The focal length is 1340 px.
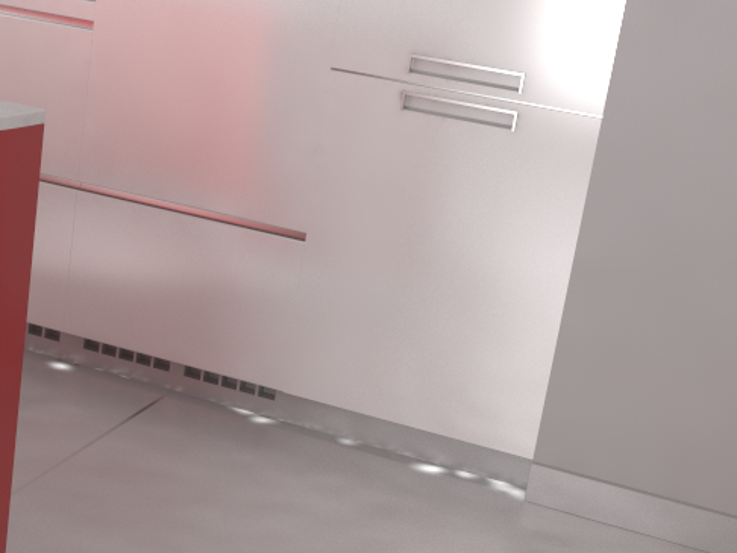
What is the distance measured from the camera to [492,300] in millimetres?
2973

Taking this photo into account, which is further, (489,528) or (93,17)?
(93,17)

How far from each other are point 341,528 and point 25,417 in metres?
0.80

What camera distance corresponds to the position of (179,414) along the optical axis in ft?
10.4

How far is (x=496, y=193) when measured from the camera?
9.59 feet

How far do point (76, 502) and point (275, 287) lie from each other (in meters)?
0.74

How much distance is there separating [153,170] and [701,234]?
125 centimetres

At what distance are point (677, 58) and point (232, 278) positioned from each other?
1108 millimetres

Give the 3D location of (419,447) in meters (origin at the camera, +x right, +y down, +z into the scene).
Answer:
(0.12, 0.40, 3.15)

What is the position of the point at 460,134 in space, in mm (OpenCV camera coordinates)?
(195, -307, 2918)

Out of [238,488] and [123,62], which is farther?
[123,62]

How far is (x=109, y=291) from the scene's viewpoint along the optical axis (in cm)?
326

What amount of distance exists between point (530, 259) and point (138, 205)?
94 centimetres

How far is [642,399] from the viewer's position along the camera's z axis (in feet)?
9.58

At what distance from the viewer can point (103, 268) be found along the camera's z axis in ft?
10.7

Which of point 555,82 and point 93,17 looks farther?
point 93,17

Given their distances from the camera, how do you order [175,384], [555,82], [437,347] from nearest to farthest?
[555,82], [437,347], [175,384]

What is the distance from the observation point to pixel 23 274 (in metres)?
1.90

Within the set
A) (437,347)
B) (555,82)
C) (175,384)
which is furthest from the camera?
(175,384)

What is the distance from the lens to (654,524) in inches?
116

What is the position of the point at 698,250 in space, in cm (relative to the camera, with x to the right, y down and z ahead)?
(67, -5, 282)

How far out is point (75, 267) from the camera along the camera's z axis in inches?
129

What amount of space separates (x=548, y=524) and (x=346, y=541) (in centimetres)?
49
